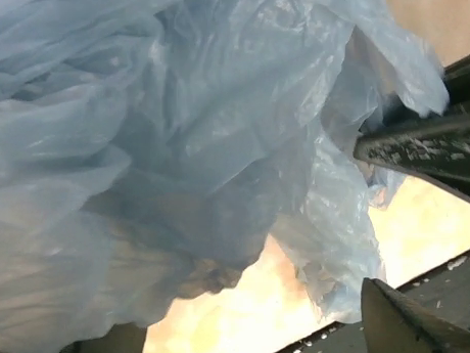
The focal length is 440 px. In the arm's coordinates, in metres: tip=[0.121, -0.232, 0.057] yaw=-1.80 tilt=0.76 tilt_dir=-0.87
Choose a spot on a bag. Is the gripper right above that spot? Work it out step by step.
Bag: at (100, 151)
Spot straight below the gripper: (199, 251)
Error right in the image ~ -0.047 m
Error up in the image ~ 0.050 m
Image right, in the arm's axes = (cos(yaw), sin(yaw)) = (cos(-1.80), sin(-1.80)) = (-0.227, -0.974)
Image up, in the arm's axes = (-sin(yaw), cos(yaw)) = (0.974, -0.227)
Move = error right * image right + error up * image up = -0.047 * (-0.227, -0.974) + 0.050 * (0.974, -0.227) = (0.059, 0.034) m
Target = tip + move = (0.121, -0.232) + (0.059, 0.034) = (0.180, -0.198) m
Distance to move = sqrt(0.059**2 + 0.034**2) = 0.068 m
Lined up (within 0.02 m)? 0.068 >= 0.02, so no
